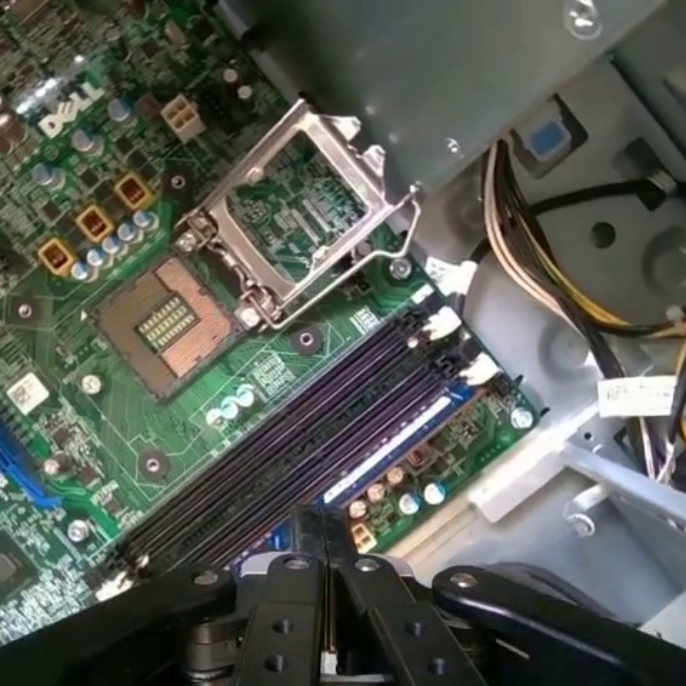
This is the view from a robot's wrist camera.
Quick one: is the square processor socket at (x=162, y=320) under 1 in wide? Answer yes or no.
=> No
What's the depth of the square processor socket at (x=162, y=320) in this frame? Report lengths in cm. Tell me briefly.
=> The square processor socket at (x=162, y=320) is at a depth of 21.0 cm.
